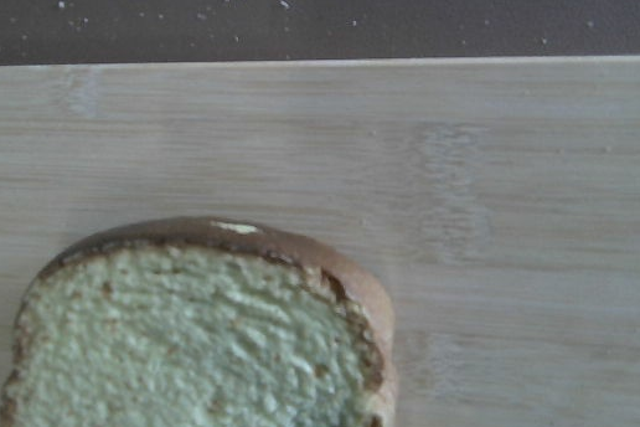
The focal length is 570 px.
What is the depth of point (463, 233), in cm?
15.4
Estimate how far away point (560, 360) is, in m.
0.151
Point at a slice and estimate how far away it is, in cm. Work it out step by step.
Pixel: (195, 340)
Opposite edges: (15, 341), (391, 341)
Apparent size = 391 − 15 = 376 px
Actual size ≈ 10.4 cm
Depth = focal length × actual size ÷ apparent size = 570 × 10.4 ÷ 376 = 15.8 cm
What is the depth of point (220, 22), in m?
0.182
